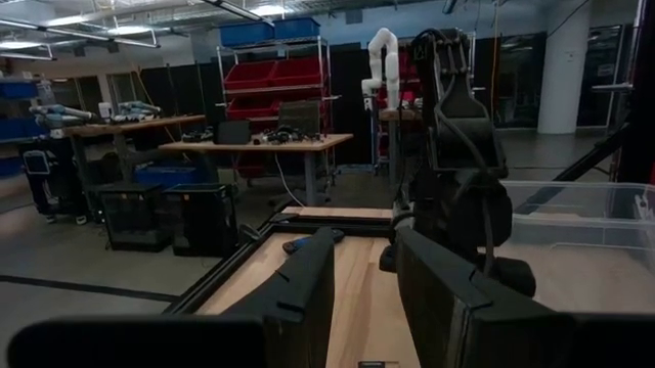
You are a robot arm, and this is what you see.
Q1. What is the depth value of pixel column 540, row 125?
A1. 4.86 meters.

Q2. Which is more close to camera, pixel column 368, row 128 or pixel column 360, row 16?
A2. Pixel column 368, row 128.

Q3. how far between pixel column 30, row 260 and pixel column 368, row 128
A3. 3.35 meters.

